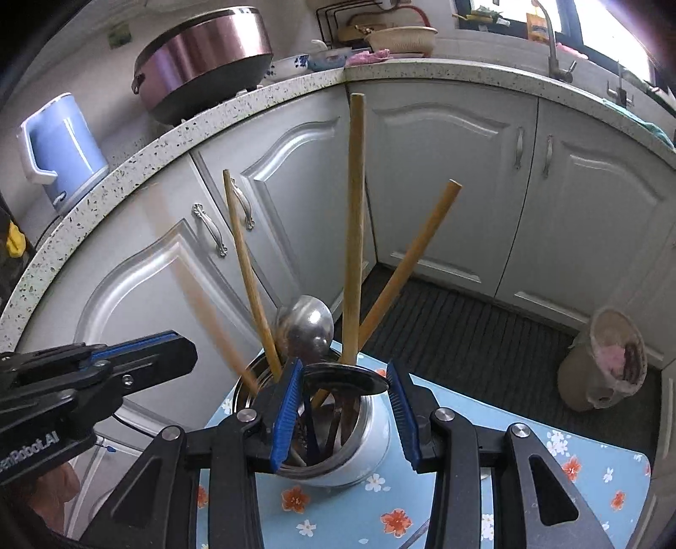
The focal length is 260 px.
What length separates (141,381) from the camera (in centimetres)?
8.2

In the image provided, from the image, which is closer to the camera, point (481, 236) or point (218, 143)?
point (218, 143)

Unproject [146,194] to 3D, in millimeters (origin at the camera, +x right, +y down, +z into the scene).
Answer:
(-260, -141, 256)

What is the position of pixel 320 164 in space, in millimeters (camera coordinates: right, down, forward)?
(-45, -312, 545)

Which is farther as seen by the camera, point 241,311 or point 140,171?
point 241,311

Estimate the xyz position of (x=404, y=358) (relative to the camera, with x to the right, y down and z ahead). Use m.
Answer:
(0.203, 0.187, 0.803)

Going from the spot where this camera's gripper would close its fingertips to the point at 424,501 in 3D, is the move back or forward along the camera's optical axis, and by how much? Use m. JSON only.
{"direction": "forward", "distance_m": 0.048}

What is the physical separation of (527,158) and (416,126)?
10.74 inches

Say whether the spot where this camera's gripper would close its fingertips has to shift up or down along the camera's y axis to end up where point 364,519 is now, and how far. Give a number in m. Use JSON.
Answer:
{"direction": "down", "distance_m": 0.167}

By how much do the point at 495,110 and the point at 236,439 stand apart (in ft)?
2.098

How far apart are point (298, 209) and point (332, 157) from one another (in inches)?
6.64

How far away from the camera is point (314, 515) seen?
18.6 centimetres

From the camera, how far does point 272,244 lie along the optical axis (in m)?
0.510

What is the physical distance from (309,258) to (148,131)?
2.075 feet

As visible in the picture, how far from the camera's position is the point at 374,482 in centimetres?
20.0

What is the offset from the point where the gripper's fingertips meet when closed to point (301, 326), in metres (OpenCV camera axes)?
(-0.024, -0.021, 0.024)

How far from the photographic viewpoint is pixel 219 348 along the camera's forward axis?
0.467m

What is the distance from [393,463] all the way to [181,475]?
0.694 feet

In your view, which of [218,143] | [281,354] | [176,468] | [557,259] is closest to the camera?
[176,468]

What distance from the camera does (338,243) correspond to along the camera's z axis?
0.724 metres

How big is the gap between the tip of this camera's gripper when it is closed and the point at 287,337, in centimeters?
4.4

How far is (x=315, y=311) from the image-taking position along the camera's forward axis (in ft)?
0.510

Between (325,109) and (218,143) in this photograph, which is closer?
(218,143)

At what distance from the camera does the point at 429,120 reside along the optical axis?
1.555ft

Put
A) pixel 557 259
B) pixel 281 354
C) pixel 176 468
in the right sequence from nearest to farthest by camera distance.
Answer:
pixel 176 468
pixel 281 354
pixel 557 259

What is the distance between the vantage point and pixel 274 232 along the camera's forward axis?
0.504 m

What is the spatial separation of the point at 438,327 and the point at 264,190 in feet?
2.265
